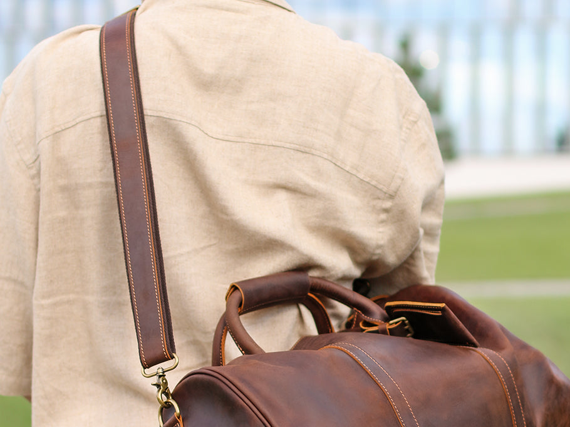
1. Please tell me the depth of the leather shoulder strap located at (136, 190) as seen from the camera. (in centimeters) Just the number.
142.2
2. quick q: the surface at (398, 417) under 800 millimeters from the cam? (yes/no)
no
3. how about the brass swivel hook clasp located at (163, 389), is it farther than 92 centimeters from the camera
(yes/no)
yes
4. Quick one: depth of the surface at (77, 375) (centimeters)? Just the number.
149.5
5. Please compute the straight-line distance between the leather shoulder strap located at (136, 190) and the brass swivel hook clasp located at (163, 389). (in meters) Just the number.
0.215
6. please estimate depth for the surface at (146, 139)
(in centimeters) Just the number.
143.3
